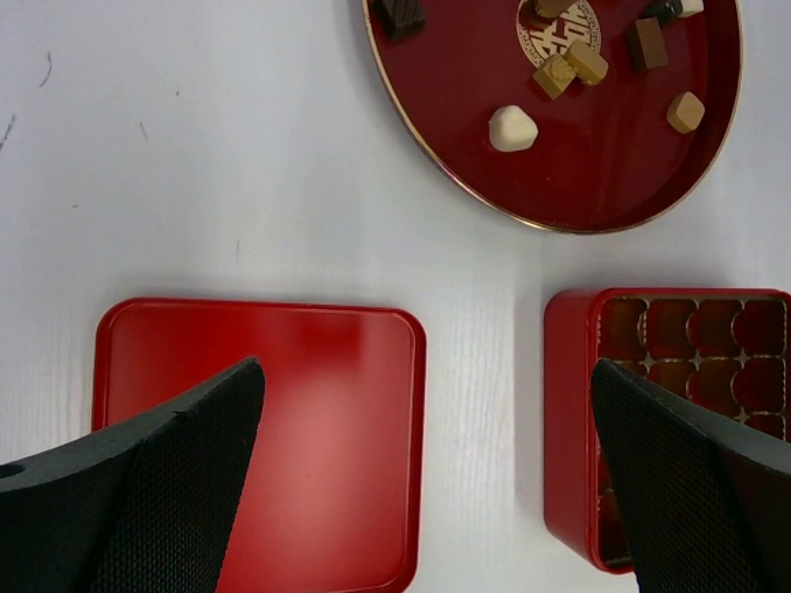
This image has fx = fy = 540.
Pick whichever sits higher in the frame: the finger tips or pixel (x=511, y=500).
The finger tips.

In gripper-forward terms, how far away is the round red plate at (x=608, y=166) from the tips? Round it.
25 centimetres.

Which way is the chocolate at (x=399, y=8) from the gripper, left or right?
Left.

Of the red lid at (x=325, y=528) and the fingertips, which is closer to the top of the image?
The fingertips.

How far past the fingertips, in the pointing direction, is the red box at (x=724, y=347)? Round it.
14 centimetres.

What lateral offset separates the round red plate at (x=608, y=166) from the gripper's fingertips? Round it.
Right by 13 centimetres.

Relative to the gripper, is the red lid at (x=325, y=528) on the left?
Yes.

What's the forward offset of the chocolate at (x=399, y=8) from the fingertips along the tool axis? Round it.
27 centimetres.

